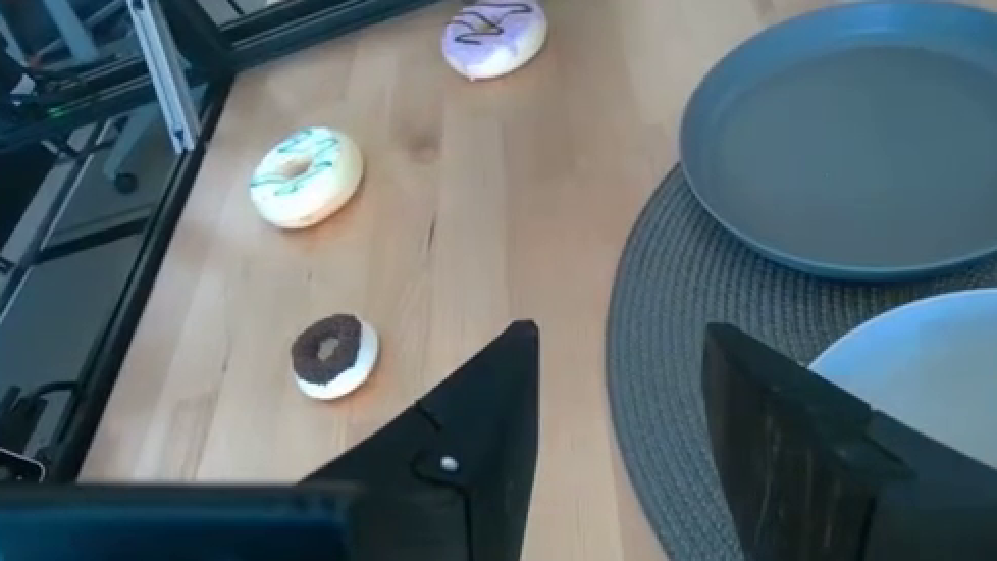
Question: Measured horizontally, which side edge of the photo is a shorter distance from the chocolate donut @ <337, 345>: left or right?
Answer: Left.

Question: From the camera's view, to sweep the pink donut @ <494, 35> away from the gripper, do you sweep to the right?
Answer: No.

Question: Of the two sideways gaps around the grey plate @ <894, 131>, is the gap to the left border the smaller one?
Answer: No.

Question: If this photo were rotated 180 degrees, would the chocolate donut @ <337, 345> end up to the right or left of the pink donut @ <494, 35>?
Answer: Right.

